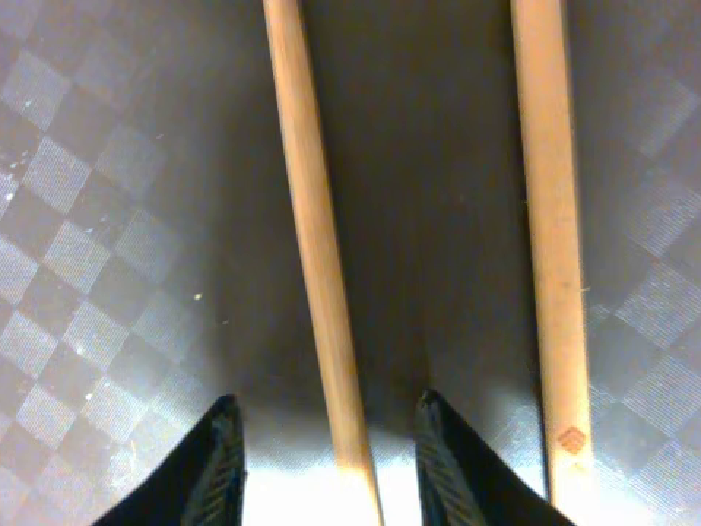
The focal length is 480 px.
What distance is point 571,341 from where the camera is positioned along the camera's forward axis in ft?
0.288

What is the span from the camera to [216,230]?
0.096 metres

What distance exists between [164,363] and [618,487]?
9.7 centimetres

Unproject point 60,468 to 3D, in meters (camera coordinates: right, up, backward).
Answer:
(-0.069, -0.049, -0.110)

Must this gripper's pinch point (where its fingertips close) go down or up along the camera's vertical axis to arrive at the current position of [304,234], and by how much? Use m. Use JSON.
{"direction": "up", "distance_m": 0.040}

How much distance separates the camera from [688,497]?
0.094 meters

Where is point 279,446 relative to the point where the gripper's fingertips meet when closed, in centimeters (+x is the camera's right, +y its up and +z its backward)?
(-1.3, -0.5, -0.7)

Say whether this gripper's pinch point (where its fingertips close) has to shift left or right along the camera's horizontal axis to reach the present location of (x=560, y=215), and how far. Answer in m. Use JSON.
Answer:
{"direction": "right", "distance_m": 0.040}

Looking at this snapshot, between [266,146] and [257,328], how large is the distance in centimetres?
3.7

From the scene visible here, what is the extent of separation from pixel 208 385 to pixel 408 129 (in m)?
0.067

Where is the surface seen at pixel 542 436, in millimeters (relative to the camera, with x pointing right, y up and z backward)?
(38, -35, -95)

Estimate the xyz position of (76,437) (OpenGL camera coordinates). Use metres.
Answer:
(-0.064, -0.040, -0.108)

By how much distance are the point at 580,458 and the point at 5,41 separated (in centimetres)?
14.2

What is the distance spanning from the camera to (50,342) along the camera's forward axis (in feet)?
0.342

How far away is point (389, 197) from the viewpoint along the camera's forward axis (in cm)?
9.1

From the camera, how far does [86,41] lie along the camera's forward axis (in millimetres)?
92

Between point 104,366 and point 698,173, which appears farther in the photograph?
point 104,366

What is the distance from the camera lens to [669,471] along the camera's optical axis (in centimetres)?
9.3

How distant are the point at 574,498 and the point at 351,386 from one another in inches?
1.95

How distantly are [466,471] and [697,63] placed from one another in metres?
0.078

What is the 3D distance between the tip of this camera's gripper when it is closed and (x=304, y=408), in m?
0.010

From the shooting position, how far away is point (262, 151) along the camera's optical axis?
9.2cm

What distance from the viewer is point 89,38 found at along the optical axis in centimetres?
9.2
